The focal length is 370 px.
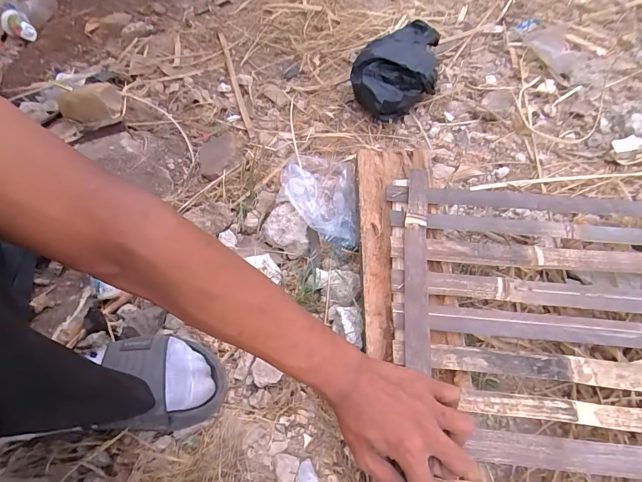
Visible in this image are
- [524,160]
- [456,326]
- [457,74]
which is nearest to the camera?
[456,326]

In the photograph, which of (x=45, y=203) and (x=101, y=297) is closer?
(x=45, y=203)

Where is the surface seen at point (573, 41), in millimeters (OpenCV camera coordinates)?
(583, -460, 862)

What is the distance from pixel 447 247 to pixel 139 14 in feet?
4.045

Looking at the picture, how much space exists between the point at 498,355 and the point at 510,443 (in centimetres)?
8.2

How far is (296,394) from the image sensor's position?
1.462ft

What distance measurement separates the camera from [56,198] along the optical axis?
200mm

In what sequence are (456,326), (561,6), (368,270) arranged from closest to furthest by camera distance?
(456,326), (368,270), (561,6)

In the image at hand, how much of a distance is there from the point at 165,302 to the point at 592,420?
410 mm

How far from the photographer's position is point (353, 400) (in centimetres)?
32.9

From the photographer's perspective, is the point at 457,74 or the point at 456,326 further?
the point at 457,74

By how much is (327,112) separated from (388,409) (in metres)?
0.594

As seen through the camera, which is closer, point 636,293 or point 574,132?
point 636,293

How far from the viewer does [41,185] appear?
7.69 inches

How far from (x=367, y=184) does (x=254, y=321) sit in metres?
0.320

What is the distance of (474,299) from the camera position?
1.433 feet

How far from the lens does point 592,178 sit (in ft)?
1.981

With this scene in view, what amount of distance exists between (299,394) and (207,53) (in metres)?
0.915

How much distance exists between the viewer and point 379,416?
0.322 m

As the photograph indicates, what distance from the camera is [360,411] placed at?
0.326 meters

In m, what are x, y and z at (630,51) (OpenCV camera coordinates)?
(0.702, -0.428, 0.849)

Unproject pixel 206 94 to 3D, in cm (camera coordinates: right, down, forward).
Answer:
(-25.4, -32.5, 83.3)

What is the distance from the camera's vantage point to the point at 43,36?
110.7 centimetres
